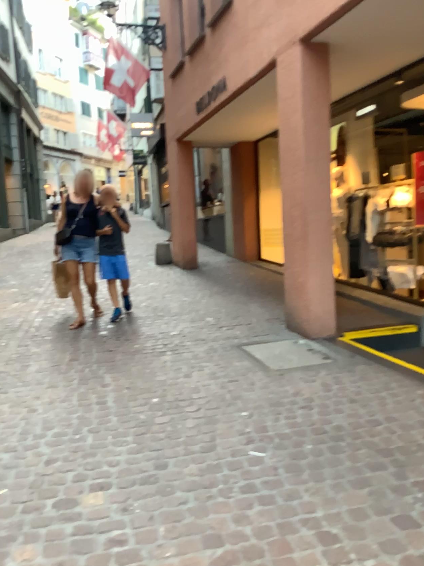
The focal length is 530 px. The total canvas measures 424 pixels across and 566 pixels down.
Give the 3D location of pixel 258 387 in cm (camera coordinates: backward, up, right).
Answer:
(-367, -72, 32)

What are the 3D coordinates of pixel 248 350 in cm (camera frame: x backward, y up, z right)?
(-457, -58, 32)

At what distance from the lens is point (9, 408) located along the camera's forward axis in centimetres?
350

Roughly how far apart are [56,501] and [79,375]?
173cm

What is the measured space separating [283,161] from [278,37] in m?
1.17

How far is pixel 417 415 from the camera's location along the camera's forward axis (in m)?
3.08

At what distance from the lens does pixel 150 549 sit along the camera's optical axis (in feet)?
6.71

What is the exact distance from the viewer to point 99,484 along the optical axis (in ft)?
8.30

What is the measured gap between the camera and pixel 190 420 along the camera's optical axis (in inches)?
125

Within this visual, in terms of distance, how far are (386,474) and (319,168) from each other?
9.64ft

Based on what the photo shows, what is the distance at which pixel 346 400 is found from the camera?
11.1 ft

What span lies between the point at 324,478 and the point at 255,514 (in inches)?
16.6

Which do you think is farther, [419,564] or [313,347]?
[313,347]

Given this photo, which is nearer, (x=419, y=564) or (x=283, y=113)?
(x=419, y=564)

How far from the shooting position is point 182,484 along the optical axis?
98.6 inches

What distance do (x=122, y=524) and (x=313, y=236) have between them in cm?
320

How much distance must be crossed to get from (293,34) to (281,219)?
62.6 inches

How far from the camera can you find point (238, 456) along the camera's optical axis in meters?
2.74

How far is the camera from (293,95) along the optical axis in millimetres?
4691

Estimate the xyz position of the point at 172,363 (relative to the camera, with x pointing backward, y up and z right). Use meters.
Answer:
(-4.29, -0.64, -0.31)
